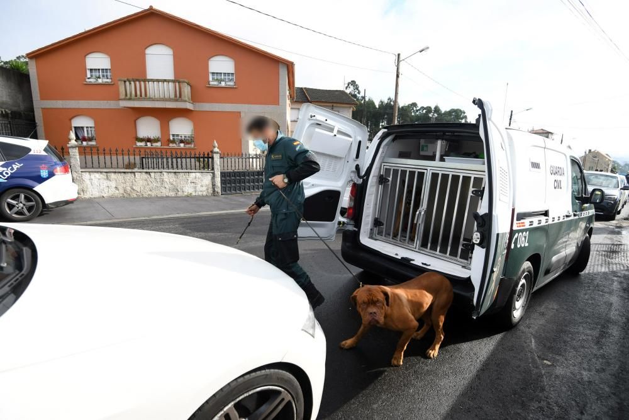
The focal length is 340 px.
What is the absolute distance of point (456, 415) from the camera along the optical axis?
227 cm

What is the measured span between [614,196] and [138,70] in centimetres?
2159

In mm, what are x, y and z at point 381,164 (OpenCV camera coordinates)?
(806, -552, 4078)

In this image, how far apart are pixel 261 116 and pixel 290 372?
2.73m

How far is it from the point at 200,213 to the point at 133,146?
12010 mm

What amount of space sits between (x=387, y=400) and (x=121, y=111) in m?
20.1

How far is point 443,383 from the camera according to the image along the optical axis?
2592 millimetres

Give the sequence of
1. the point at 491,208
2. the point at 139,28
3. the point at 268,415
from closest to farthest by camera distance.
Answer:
the point at 268,415
the point at 491,208
the point at 139,28

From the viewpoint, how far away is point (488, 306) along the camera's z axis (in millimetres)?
2875

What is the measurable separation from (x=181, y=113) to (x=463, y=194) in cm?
1751

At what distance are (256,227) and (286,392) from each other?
602 centimetres

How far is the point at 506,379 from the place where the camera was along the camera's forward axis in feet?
8.74

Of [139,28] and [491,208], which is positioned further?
[139,28]

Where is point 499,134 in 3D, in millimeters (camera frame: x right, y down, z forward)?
(1474, -602, 2707)

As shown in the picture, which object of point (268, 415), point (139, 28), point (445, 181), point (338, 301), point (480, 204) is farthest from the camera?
point (139, 28)

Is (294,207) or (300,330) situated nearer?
(300,330)

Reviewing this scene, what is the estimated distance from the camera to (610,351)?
10.2 feet

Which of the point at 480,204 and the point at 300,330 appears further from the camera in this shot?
the point at 480,204

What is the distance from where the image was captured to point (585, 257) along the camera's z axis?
490cm

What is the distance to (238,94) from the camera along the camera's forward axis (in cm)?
1878

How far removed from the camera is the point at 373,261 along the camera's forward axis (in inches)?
145

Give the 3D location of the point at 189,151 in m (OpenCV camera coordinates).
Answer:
(-6.90, -3.23, 18.75)

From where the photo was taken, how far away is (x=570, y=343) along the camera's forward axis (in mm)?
3209
